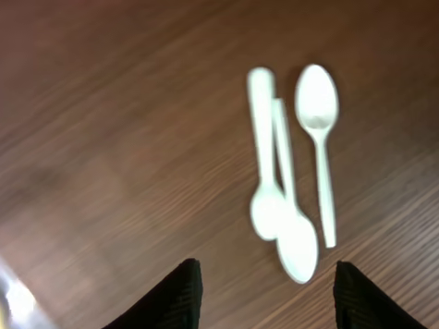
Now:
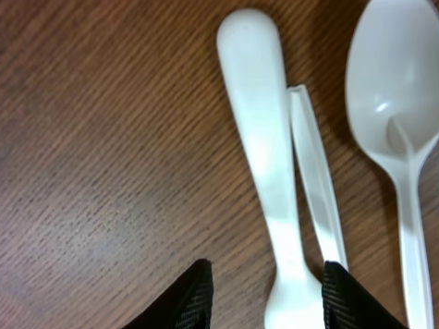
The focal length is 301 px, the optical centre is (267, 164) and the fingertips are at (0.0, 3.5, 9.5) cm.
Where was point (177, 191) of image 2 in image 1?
[218, 139]
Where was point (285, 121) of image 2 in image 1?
[271, 112]
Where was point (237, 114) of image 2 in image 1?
[252, 109]
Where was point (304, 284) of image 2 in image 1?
[273, 186]
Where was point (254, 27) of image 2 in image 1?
[264, 72]
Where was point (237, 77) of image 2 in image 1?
[254, 94]
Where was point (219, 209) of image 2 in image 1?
[236, 148]
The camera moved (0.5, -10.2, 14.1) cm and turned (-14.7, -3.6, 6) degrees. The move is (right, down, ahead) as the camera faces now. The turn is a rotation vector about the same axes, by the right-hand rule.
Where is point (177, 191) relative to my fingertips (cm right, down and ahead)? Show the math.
Same point in image 1: (218, 139)
Lens distortion: small
Without the rotation = (218, 139) rotated by (14.7, 3.6, -6) degrees = (229, 63)
Disparity in y = 63 - 191 = -128 px
Pixels from centre = 63 - 164 = -101 px
Depth = (focal length * move down - pixels from centre * move ahead) / disparity = (301 * (-10.2) - (-101) * 14.1) / (-128) = (-3070.2 - (-1424.1)) / (-128) = -1646.1 / (-128) = 12.9 cm
Right of the camera = (x - centre x) * depth / focal length = (177 - 267) * 12.9 / 301 = -3.9 cm
Down from the camera = (y - centre y) * depth / focal length = (191 - 164) * 12.9 / 301 = 1.2 cm
Offset = (right, down, depth) - fingertips = (-3.9, 1.2, 12.9) - (0.0, 3.5, 9.5) = (-3.9, -2.3, 3.4) cm
Would closing now pinch that exact spot? no
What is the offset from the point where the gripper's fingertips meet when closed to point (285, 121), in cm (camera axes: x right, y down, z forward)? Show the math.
Same point in image 1: (271, 112)
Lens distortion: small
Without the rotation = (271, 112) rotated by (14.7, 3.6, -6) degrees = (281, 26)
Disparity in y = 26 - 121 = -95 px
Pixels from centre = 26 - 164 = -138 px
Depth = (focal length * move down - pixels from centre * move ahead) / disparity = (301 * (-10.2) - (-138) * 14.1) / (-95) = (-3070.2 - (-1945.8)) / (-95) = -1124.4 / (-95) = 11.8 cm
Right of the camera = (x - centre x) * depth / focal length = (285 - 267) * 11.8 / 301 = 0.7 cm
Down from the camera = (y - centre y) * depth / focal length = (121 - 164) * 11.8 / 301 = -1.7 cm
Offset = (right, down, depth) - fingertips = (0.7, -1.7, 11.8) - (0.0, 3.5, 9.5) = (0.7, -5.2, 2.3) cm
Would closing now pinch that exact spot? no
